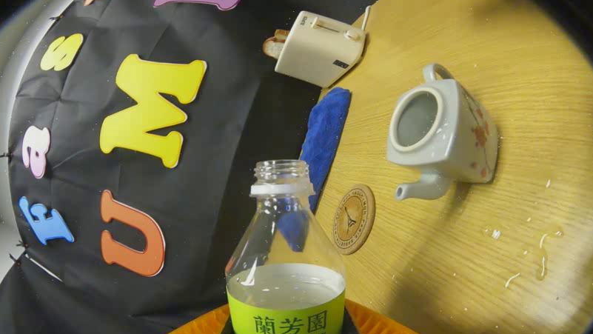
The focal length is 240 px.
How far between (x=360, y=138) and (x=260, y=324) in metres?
0.302

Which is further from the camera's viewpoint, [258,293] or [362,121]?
[362,121]

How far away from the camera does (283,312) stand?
0.244 feet

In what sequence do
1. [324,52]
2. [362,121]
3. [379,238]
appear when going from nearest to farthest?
[379,238]
[362,121]
[324,52]

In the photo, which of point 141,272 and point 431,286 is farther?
point 141,272

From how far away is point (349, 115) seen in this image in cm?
39.9

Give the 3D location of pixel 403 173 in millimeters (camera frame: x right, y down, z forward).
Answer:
(101, 4, 209)

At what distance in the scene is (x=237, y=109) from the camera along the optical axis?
1.962 feet

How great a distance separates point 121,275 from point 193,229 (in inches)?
15.31

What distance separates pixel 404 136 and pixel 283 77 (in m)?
0.561

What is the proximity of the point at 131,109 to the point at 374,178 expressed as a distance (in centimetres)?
67.0

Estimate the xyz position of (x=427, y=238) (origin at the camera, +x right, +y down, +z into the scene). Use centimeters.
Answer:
(9.6, 5.4, 14.6)

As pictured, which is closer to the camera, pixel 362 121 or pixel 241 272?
pixel 241 272

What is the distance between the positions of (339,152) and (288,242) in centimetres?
30.2

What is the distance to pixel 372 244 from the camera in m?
0.204

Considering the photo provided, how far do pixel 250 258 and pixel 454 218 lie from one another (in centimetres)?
13.3

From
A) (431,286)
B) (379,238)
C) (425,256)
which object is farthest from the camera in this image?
(379,238)

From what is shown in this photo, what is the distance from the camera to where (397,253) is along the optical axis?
168 millimetres

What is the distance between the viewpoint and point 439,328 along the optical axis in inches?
3.59

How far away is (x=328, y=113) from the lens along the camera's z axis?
0.449 metres

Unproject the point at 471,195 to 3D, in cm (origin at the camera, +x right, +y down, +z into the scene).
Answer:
(11.5, 1.5, 12.3)

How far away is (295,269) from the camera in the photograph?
0.287ft

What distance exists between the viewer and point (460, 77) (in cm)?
16.9
